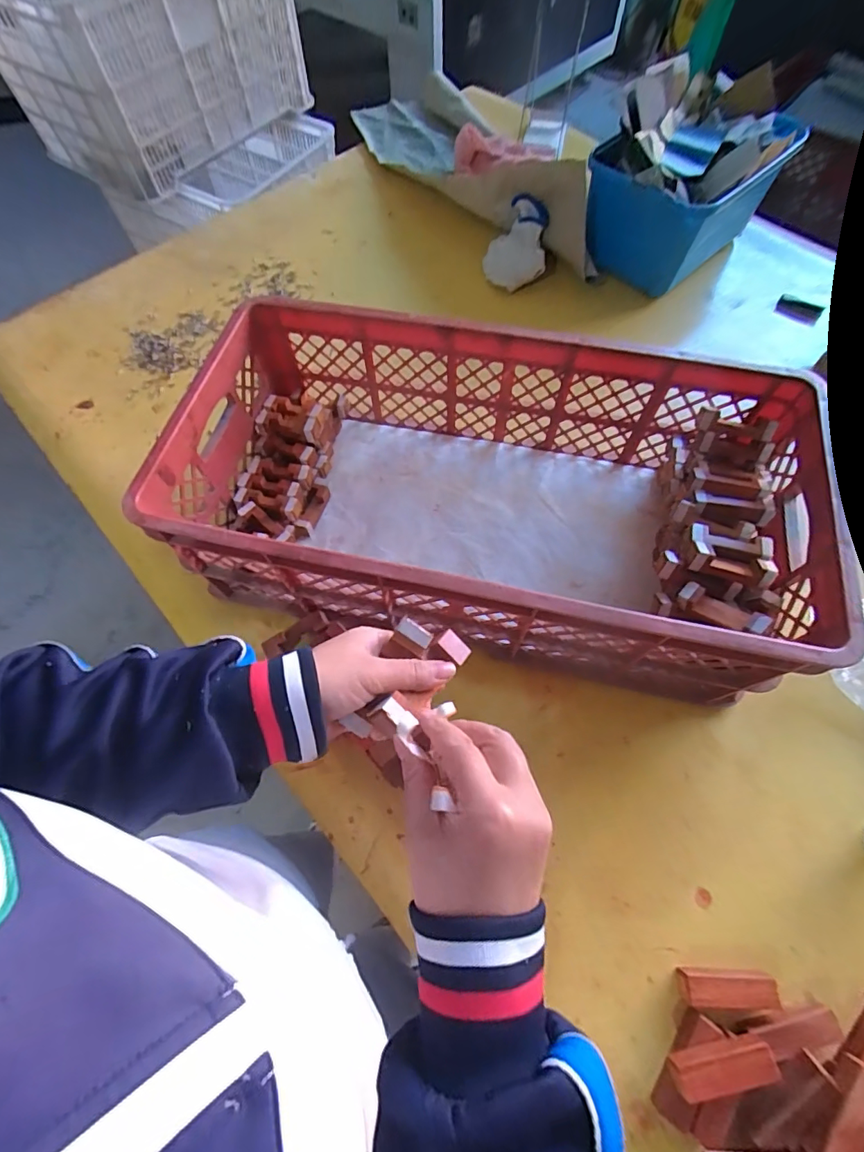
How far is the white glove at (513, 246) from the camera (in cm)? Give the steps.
Edge pixels: (543, 205), (498, 288)
True span ≈ 16.1 cm
Apparent span = √((543 − 498)² + (288 − 205)²) = 94 px
Focal length ≈ 480 px
Depth = focal length × true span ÷ apparent span = 480 × 16.1 ÷ 94 = 82.2 cm
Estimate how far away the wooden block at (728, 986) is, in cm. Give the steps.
Edge pixels: (678, 988), (778, 990)
True span ≈ 8.6 cm
Apparent span = √((778 − 678)² + (990 − 988)²) = 100 px
Depth = focal length × true span ÷ apparent span = 480 × 8.6 ÷ 100 = 41.3 cm
